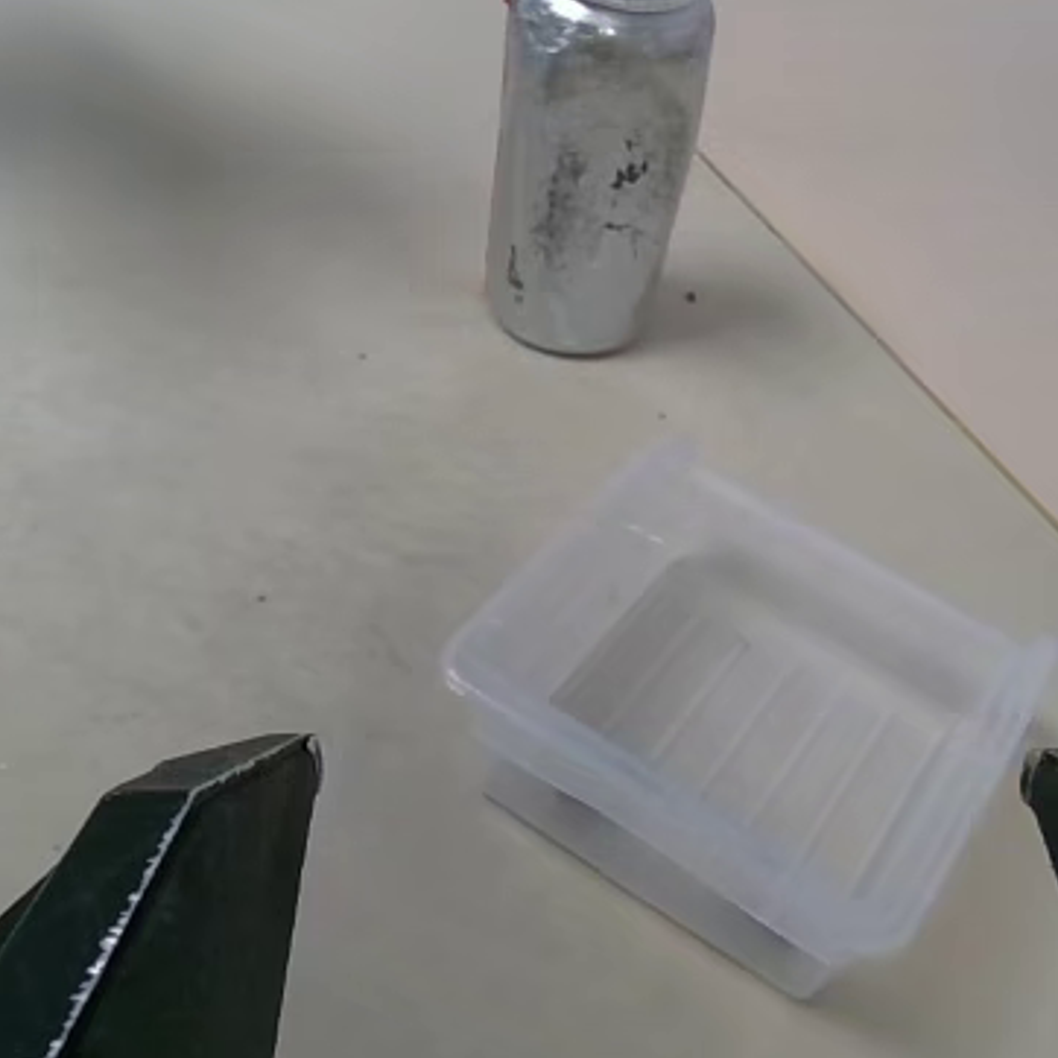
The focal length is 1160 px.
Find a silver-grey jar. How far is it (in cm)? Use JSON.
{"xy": [609, 39], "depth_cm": 28.0}
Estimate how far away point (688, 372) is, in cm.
34.2
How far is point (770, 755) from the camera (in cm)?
25.9
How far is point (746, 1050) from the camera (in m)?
0.215
